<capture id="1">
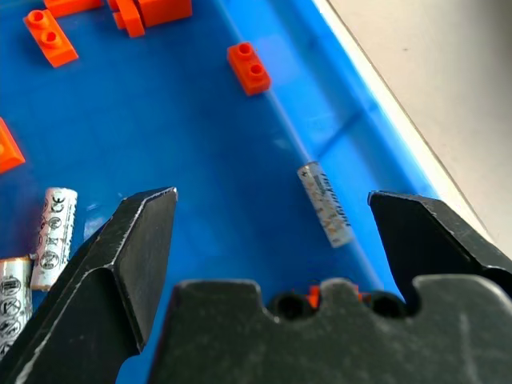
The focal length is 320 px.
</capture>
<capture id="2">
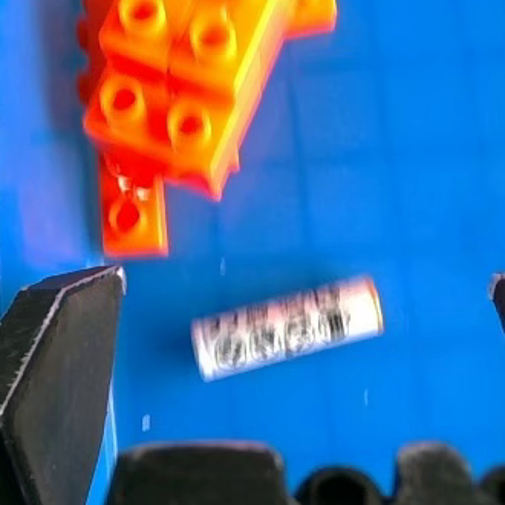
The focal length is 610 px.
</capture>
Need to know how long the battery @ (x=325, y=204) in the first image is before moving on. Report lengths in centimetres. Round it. 5 cm.
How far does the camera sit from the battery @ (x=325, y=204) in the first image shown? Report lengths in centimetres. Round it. Close to 16 cm.
